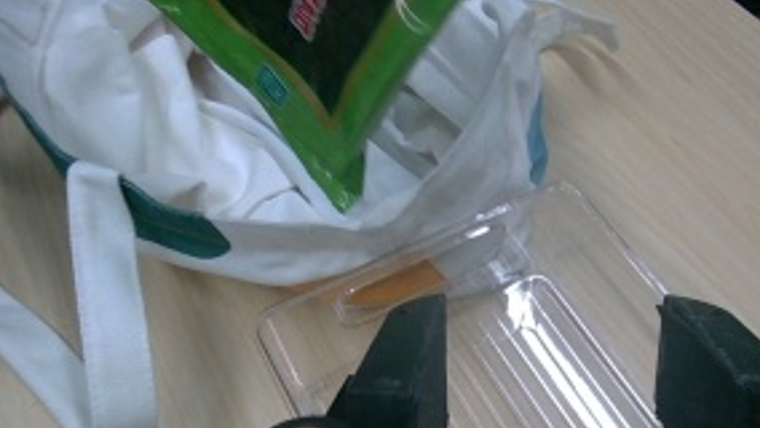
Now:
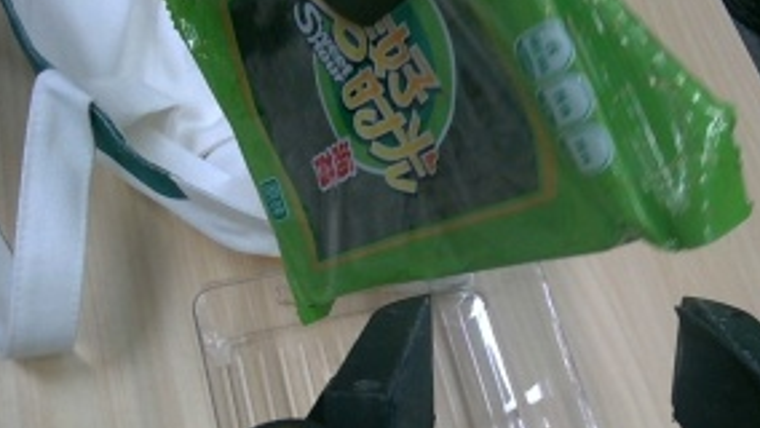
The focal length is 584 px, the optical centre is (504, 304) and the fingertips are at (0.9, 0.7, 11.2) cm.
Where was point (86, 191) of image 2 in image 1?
[135, 269]
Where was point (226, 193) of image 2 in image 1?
[261, 215]
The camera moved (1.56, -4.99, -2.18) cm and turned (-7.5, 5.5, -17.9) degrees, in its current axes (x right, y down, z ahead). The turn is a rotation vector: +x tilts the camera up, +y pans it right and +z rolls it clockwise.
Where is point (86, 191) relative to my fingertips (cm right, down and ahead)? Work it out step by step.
Same point in image 1: (135, 269)
Lens distortion: small
Without the rotation = (135, 269) rotated by (7.5, -5.5, 17.9) degrees = (84, 54)
Shift in y = 54 - 191 = -137 px
Pixels from centre = 54 - 304 = -250 px
Depth = (focal length * move down - pixels from centre * move ahead) / shift = (584 * (-4.99) - (-250) * (-2.18)) / (-137) = (-2914.16 - 545) / (-137) = -3459.16 / (-137) = 25.2 cm
Right of the camera: about -18.2 cm
Down from the camera: about -5.0 cm
Offset = (right, down, depth) - fingertips = (-18.2, -5.0, 25.2) - (0.9, 0.7, 11.2) = (-19.1, -5.7, 14.0) cm
Between the fingers? no
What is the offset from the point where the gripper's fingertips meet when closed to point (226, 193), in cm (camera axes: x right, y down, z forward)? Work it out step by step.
Same point in image 1: (261, 215)
Lens distortion: small
Without the rotation = (261, 215) rotated by (7.5, -5.5, 17.9) degrees = (238, 43)
Shift in y = 43 - 193 = -150 px
Pixels from centre = 43 - 304 = -261 px
Depth = (focal length * move down - pixels from centre * move ahead) / shift = (584 * (-4.99) - (-261) * (-2.18)) / (-150) = (-2914.16 - 568.98) / (-150) = -3483.14 / (-150) = 23.2 cm
Right of the camera: about -11.2 cm
Down from the camera: about -4.4 cm
Offset = (right, down, depth) - fingertips = (-11.2, -4.4, 23.2) - (0.9, 0.7, 11.2) = (-12.1, -5.1, 12.0) cm
Between the fingers? no
